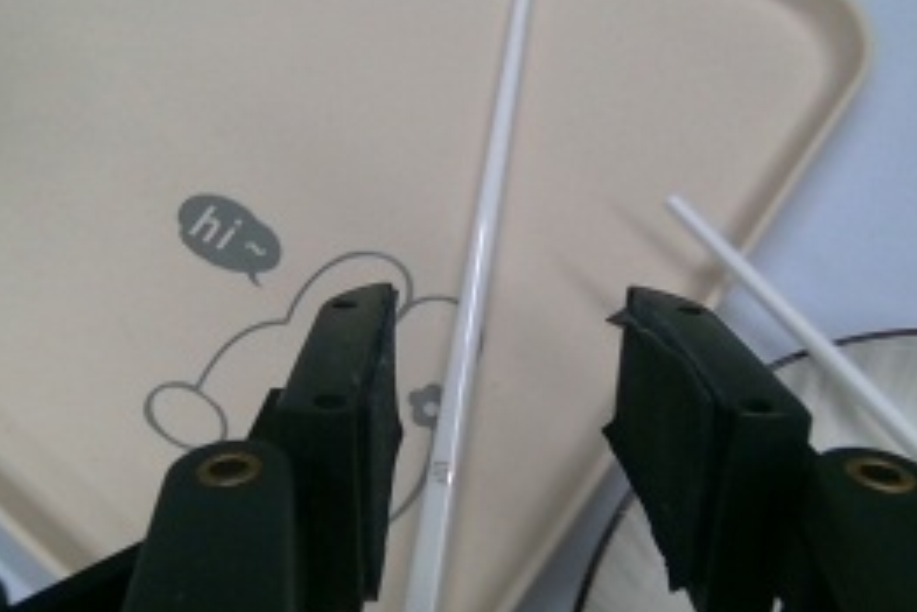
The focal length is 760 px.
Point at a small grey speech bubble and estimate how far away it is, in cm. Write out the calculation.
Pixel: (225, 236)
Edges: (215, 264), (244, 208)
Span in pixels = sqrt((244 - 215)^2 + (264 - 208)^2) = 63 px
Actual span ≈ 1.8 cm
Distance from the camera = focal length * actual span / span in pixels = 760 * 1.8 / 63 = 21.7 cm
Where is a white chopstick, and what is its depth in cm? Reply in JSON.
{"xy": [901, 424], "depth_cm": 17.4}
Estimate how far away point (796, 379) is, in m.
0.164
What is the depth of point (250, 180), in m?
0.211
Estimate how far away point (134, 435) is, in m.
0.180
